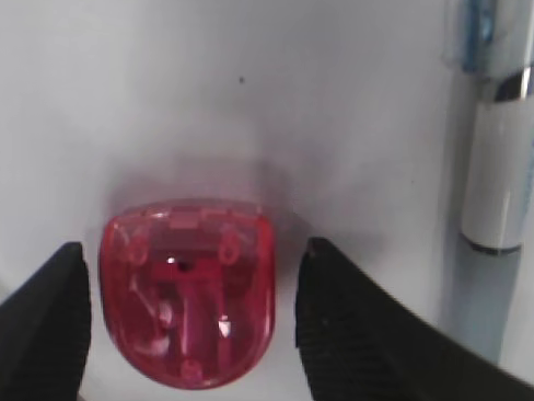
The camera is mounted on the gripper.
which closer to fingertip, the red pencil sharpener at x=188, y=304 or the blue-and-white pen at x=494, y=118 The red pencil sharpener
